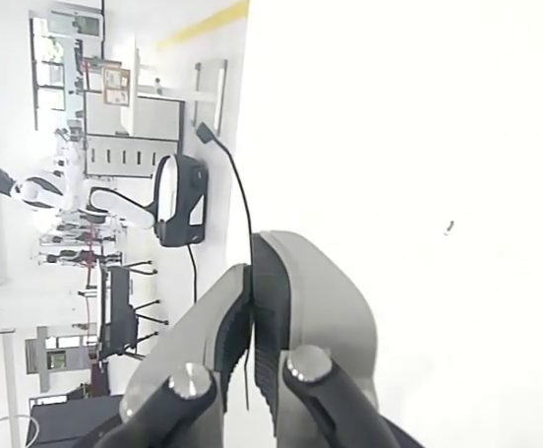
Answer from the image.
Which of pixel (188, 190) or pixel (519, 305) is the shorter distance from the camera? Reply in plain English.
=> Of the two, pixel (188, 190) and pixel (519, 305), the one nearest the camera is pixel (519, 305).
How far back from the lens is pixel (145, 296)? Reply in plain English.
=> The camera is separated from pixel (145, 296) by 4.93 metres.
Which one's further back, pixel (169, 25) or pixel (307, 30)? Reply in plain English.
=> Ranking pixel (169, 25) and pixel (307, 30) by depth, the farther comes out as pixel (169, 25).
How far into the scene is pixel (245, 143), counting from the camera? Reply in plain English.
=> The camera sees pixel (245, 143) at a depth of 0.69 metres.
Range to pixel (200, 242)? Reply in plain English.
=> Pixel (200, 242) lies at roughly 3.30 metres from the camera.
Between pixel (307, 30) and pixel (169, 25), what's the distance? Reply in plain English.
=> Straight-line distance, pixel (307, 30) to pixel (169, 25): 4.15 metres.
